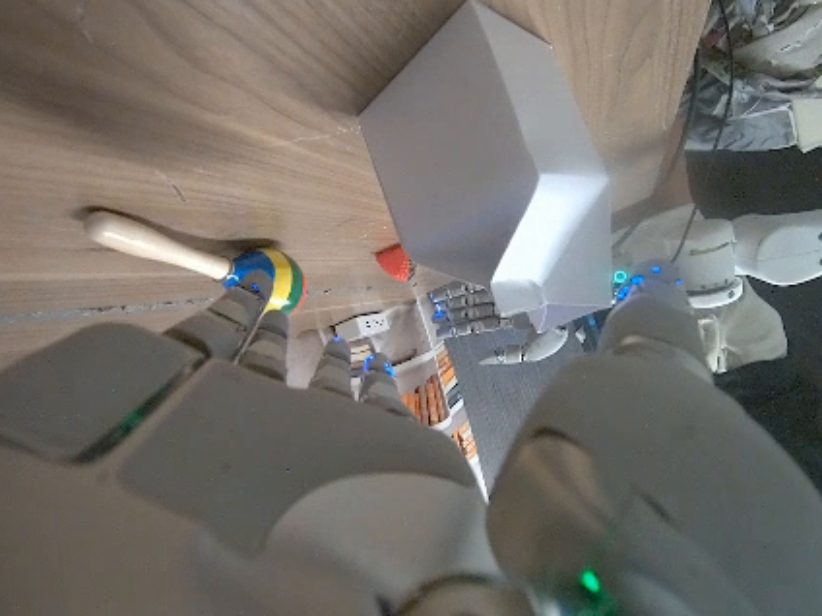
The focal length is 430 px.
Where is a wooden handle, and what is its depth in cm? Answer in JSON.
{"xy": [115, 231], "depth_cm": 22.4}
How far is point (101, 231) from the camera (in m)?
0.220
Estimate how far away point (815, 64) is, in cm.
134.7
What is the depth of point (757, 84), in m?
1.413
